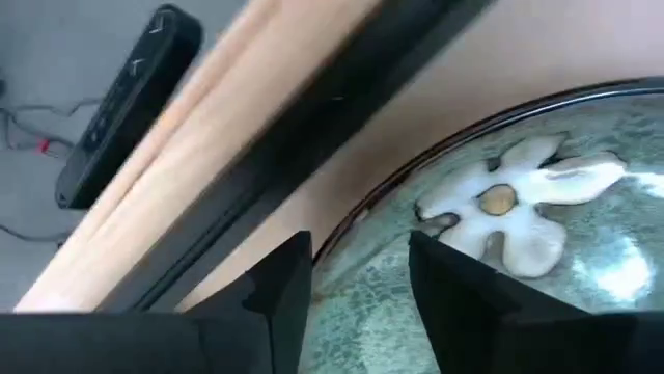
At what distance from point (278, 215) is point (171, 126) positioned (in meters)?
0.048

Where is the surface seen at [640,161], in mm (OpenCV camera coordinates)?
(103, -10, 112)

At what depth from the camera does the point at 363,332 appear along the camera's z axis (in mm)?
140

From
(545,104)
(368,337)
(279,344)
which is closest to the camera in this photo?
(279,344)

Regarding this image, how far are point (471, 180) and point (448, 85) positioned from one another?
0.033m

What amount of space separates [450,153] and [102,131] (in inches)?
5.02

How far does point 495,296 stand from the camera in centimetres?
6.5

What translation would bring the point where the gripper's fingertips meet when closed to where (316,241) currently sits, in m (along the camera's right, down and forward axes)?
(-0.017, 0.001, 0.023)

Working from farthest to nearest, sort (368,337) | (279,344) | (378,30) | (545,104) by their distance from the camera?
1. (368,337)
2. (545,104)
3. (378,30)
4. (279,344)

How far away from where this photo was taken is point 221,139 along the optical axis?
0.343 ft

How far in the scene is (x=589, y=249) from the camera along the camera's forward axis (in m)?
0.126

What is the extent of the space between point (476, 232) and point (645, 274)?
0.073m

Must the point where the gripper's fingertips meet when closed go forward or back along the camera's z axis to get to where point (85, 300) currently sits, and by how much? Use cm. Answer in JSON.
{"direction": "forward", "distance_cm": 2.2}

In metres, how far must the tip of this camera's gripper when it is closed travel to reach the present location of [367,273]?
0.022

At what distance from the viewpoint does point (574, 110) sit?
107 millimetres

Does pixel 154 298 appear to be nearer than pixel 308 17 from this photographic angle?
No

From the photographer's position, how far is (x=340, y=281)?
12.8 cm

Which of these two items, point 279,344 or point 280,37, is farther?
point 280,37

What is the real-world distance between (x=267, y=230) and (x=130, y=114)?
65mm

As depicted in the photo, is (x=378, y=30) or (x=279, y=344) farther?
(x=378, y=30)

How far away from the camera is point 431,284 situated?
87 millimetres

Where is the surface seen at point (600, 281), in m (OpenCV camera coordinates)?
(0.105, 0.036, 0.132)

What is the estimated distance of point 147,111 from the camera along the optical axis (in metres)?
0.121

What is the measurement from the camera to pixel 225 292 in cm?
6.4

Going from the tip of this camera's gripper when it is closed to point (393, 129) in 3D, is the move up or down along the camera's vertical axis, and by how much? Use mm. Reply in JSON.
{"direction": "up", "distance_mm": 40}

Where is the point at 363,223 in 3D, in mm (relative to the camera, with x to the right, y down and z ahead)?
(10, 12, 120)
